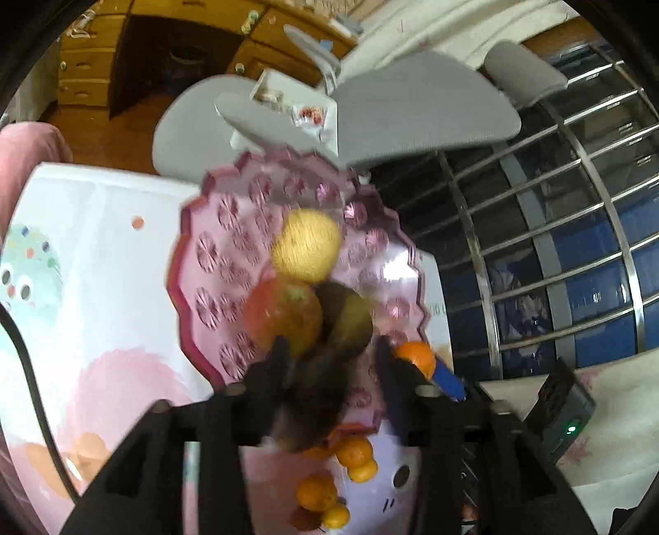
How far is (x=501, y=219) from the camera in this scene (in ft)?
1.68

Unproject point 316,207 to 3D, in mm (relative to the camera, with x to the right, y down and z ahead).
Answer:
(-14, -81, 280)

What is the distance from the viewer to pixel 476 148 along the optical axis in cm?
56.1

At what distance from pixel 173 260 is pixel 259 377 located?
9.8 cm

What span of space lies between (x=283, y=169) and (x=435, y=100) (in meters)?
0.42

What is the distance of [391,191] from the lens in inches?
31.87

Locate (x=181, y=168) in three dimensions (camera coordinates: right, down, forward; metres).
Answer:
(-0.296, -0.223, 0.417)

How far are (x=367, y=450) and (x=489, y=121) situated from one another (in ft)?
1.77

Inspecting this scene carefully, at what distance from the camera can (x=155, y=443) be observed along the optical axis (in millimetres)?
48

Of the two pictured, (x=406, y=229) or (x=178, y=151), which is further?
(x=406, y=229)

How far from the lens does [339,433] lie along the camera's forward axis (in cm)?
17.6

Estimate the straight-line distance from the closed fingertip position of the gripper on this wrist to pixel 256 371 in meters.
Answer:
0.05

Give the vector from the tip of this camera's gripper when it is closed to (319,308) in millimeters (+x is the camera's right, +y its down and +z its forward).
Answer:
(-7, -11, 74)

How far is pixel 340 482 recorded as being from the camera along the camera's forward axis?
0.23 m

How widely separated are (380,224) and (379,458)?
0.31 m

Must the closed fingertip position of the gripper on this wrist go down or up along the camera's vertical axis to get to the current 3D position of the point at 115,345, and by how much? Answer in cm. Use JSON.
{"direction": "down", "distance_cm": 1.9}

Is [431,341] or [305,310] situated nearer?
[305,310]

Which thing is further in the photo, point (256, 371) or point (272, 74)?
point (272, 74)

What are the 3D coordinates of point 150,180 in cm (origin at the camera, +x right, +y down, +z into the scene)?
(-17.9, -9.9, 19.5)

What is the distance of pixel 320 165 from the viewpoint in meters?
0.26

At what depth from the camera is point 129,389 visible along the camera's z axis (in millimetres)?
142

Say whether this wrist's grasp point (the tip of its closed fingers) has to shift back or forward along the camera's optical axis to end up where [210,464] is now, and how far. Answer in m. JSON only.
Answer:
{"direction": "back", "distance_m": 0.086}

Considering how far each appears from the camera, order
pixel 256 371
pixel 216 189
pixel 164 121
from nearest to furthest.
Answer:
pixel 256 371 < pixel 216 189 < pixel 164 121

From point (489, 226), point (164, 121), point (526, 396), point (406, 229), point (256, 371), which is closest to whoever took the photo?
point (256, 371)

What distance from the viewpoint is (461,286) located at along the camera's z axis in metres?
0.58

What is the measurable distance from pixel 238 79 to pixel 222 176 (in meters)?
0.70

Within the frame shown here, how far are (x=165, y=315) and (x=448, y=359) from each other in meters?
0.47
